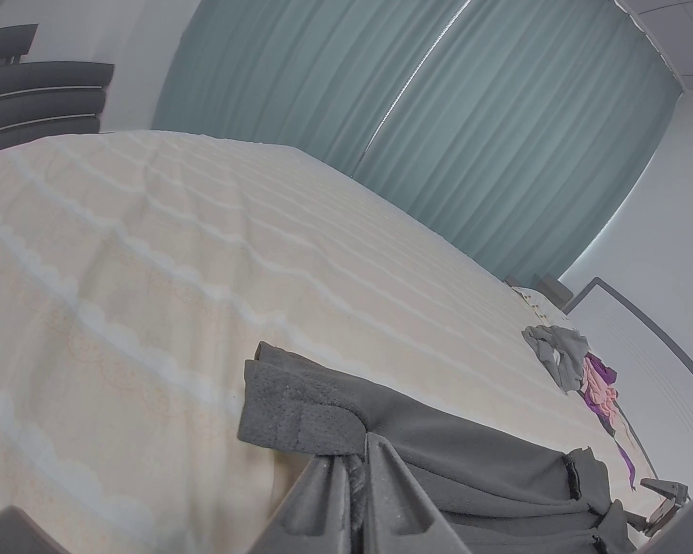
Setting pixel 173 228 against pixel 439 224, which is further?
pixel 439 224

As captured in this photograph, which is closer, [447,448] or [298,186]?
[447,448]

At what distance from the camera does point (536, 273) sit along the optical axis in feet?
5.491

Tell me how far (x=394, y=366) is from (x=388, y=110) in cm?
166.9

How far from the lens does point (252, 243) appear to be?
0.274m

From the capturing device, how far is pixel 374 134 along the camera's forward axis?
1497 mm

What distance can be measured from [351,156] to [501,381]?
158.0 centimetres

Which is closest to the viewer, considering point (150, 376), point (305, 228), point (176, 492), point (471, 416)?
point (176, 492)

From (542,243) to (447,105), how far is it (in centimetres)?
117.8

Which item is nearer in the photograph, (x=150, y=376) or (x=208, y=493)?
(x=208, y=493)

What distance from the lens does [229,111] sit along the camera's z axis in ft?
5.212

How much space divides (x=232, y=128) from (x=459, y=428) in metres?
2.126

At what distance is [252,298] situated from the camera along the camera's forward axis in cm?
20.4

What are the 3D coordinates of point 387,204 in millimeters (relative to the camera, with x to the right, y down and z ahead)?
(187, -342, 1148)

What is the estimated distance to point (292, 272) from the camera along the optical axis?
26.8 centimetres

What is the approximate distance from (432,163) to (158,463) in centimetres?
175.4

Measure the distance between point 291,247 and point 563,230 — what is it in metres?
2.074

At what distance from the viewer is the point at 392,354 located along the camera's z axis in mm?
239

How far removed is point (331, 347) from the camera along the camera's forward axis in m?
0.205

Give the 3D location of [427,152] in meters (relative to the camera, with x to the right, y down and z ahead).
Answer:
(0.501, -0.806, 1.475)

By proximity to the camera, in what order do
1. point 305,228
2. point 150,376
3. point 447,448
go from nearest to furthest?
point 150,376, point 447,448, point 305,228

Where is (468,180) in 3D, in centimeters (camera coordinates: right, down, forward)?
(78.5, -64.9, 149.4)

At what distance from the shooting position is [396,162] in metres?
1.532
